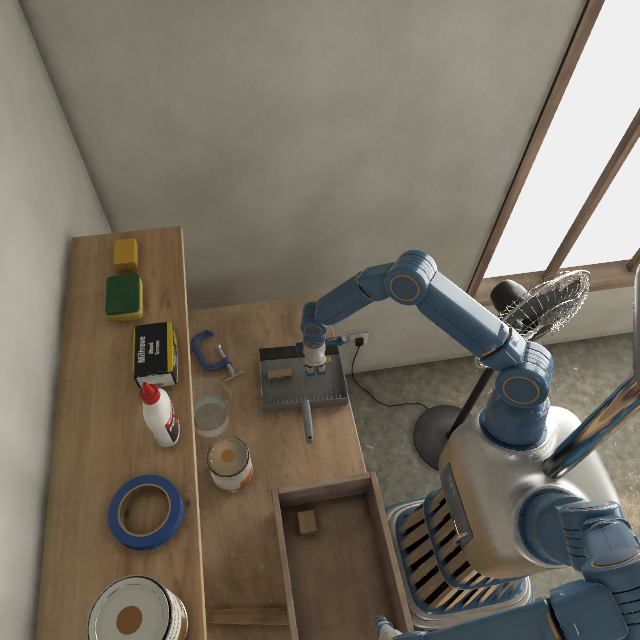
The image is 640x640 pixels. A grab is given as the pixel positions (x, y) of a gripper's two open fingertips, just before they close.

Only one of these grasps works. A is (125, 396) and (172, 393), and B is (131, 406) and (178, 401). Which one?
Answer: A

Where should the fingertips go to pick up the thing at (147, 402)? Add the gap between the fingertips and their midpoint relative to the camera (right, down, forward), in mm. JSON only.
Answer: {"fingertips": [[137, 403], [162, 385]], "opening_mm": 46, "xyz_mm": [-262, 115, 848]}

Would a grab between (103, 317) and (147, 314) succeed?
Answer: Yes

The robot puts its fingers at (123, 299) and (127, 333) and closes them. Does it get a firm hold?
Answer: No

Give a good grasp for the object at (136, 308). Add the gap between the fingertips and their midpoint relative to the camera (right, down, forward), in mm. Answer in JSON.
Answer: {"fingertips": [[104, 301], [148, 298]], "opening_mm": 86, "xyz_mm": [-392, -40, 1115]}

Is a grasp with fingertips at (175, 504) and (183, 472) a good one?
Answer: No

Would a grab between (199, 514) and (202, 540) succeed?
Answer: No

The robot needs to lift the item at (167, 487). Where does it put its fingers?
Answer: [[160, 501], [180, 483]]

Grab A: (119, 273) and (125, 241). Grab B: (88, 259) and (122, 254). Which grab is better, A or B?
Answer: A

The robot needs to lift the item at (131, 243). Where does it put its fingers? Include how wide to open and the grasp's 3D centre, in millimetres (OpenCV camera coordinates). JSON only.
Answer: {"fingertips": [[111, 258], [143, 255]], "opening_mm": 66, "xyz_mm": [-414, -135, 1182]}

